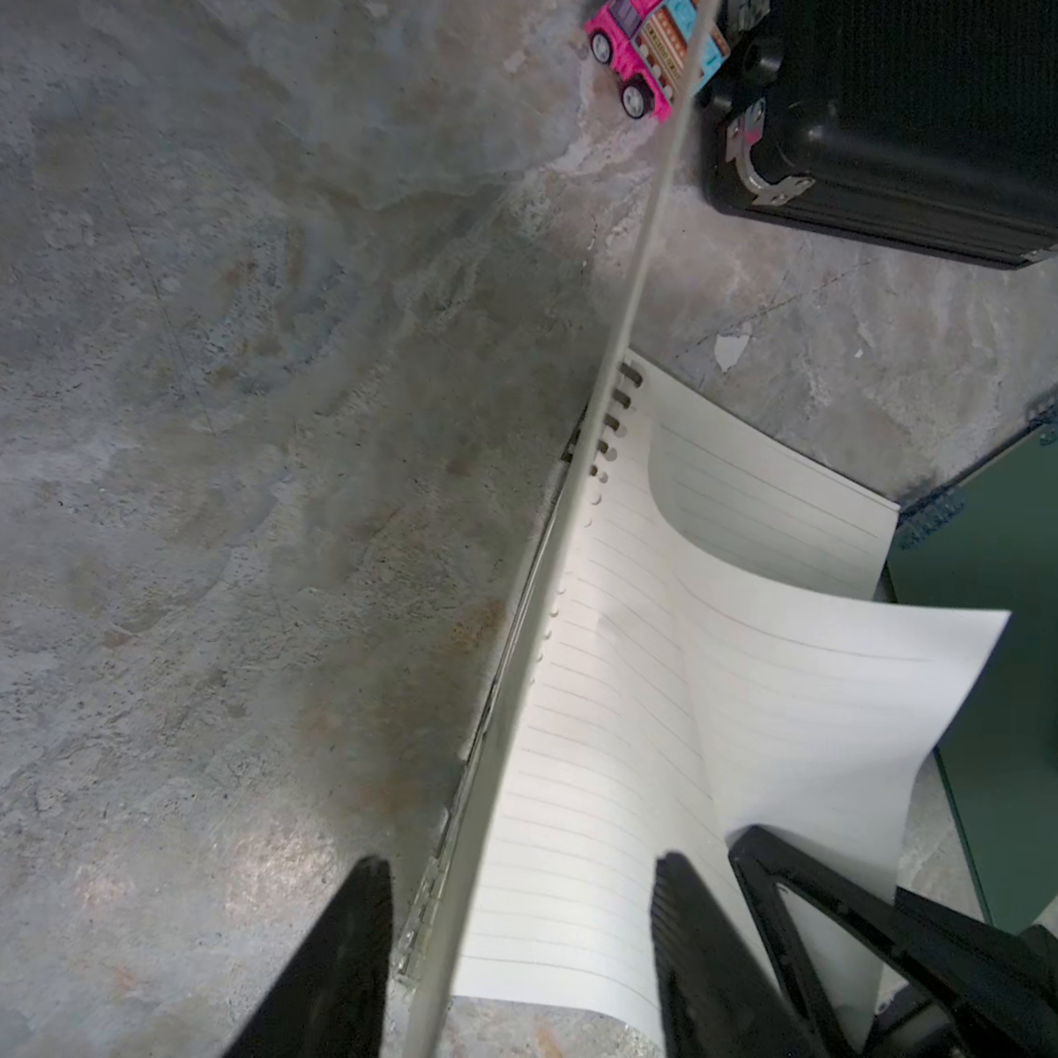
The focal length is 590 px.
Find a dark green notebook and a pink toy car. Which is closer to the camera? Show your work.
Dark green notebook: pixel (999, 553), depth ≈ 33.9 cm
Pink toy car: pixel (651, 46), depth ≈ 22.5 cm
Compare the depths: 22.5 < 33.9
Closer: pink toy car
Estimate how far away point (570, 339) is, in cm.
25.1
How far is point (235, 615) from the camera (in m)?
0.215
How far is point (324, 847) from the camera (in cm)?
22.9
